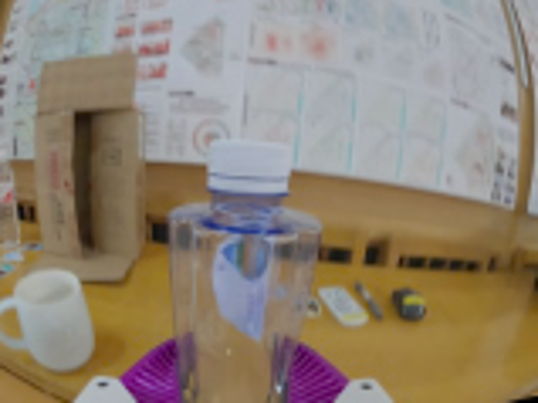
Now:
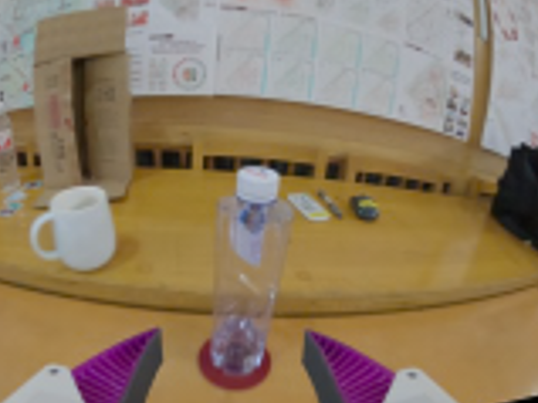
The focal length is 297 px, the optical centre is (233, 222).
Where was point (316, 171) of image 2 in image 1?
[353, 256]
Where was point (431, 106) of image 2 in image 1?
[479, 173]
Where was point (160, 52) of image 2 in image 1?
[180, 111]
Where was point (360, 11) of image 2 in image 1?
[402, 64]
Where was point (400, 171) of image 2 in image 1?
[445, 250]
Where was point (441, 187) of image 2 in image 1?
[487, 265]
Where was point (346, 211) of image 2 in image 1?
[387, 310]
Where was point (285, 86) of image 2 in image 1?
[321, 156]
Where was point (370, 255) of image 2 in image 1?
[414, 370]
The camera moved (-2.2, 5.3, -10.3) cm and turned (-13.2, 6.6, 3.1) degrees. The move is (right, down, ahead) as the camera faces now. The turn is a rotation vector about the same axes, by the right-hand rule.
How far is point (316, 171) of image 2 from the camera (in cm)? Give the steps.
Match in image 1: (353, 256)
Lens distortion: too large to triangulate
Depth by eye ≈ 77.7 cm
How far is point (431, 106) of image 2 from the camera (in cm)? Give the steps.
Match in image 1: (479, 173)
Lens distortion: too large to triangulate
Depth by eye ≈ 69.2 cm
